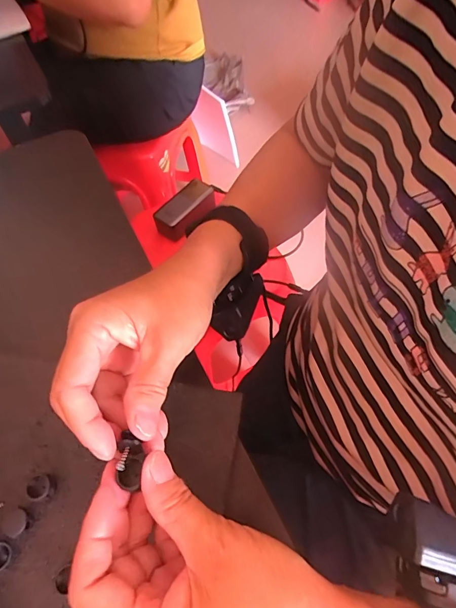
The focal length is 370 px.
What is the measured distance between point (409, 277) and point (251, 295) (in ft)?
0.423

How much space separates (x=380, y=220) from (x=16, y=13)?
2.182ft

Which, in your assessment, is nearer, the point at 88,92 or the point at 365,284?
the point at 365,284

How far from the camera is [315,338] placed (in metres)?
0.345

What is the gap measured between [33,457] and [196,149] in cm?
106.6

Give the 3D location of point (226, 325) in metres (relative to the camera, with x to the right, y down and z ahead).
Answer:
(-0.001, 0.018, 0.314)

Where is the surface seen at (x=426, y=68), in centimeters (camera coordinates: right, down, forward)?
(11.2, -13.2, 21.0)

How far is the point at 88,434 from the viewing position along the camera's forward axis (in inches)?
7.45

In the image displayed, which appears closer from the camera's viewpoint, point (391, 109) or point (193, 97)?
point (391, 109)

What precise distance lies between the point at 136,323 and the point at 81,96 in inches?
26.38

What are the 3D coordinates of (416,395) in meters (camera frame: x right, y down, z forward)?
(0.125, 0.061, 0.248)

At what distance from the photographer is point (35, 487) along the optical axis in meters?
0.255

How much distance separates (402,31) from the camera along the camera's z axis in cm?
21.3

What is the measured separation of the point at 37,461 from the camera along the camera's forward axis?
27.0cm

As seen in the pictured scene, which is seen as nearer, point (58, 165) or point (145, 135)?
point (58, 165)

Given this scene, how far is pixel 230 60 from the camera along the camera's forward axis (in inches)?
77.83

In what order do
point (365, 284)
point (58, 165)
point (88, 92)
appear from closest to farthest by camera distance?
point (365, 284), point (58, 165), point (88, 92)

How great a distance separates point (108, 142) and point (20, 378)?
72.7cm

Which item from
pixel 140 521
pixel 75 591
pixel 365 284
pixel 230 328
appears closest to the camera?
pixel 75 591

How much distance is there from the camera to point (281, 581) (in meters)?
0.166

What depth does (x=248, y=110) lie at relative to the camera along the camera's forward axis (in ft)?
5.660

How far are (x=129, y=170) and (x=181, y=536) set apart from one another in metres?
0.843

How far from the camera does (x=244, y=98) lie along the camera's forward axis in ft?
5.461
